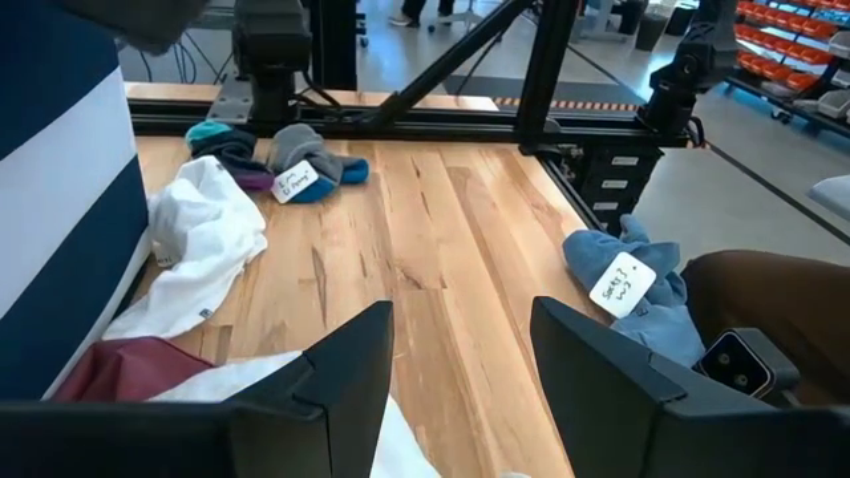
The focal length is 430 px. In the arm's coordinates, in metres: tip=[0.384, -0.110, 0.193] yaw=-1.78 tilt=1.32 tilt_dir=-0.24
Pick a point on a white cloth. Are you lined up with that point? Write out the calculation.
White cloth: pixel (207, 223)
Spot straight below the gripper: below the image
Gap right in the image ≈ -0.173 m
Gap up in the image ≈ 0.208 m
Image right, in the arm's axes = (cos(yaw), sin(yaw)) = (cos(-1.78), sin(-1.78)) = (-0.208, -0.978)
Image up, in the arm's axes = (-sin(yaw), cos(yaw)) = (0.978, -0.208)
Move = gap right × image right + gap up × image up = -0.173 × (-0.208, -0.978) + 0.208 × (0.978, -0.208) = (0.239, 0.126) m
Goal = tip + move = (0.384, -0.110) + (0.239, 0.126) = (0.623, 0.016) m
Length of the move = √(0.239² + 0.126²) = 0.270 m
Lined up (within 0.02 m)? 0.270 ≥ 0.02, so no
